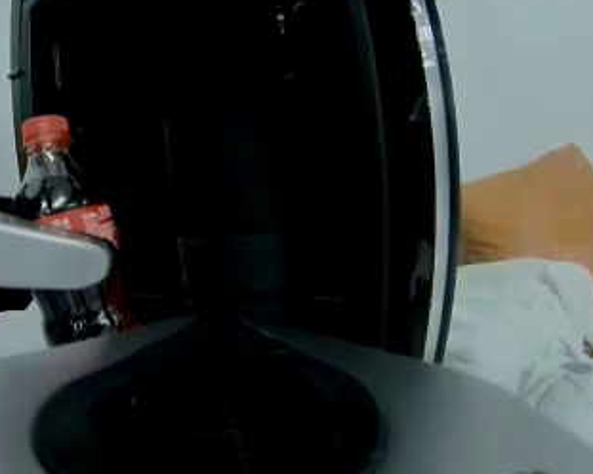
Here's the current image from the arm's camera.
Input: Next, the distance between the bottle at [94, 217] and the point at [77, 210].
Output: 11 mm
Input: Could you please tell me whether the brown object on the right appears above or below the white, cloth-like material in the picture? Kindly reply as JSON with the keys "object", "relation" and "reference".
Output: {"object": "brown object", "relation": "above", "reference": "white cloth-like material"}
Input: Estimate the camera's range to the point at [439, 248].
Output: 180 mm
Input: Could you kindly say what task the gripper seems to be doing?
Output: Handling a cola bottle near a dark compartment
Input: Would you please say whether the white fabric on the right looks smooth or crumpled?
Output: Crumpled
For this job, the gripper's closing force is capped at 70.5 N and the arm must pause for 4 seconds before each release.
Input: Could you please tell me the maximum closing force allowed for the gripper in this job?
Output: 70.5 N
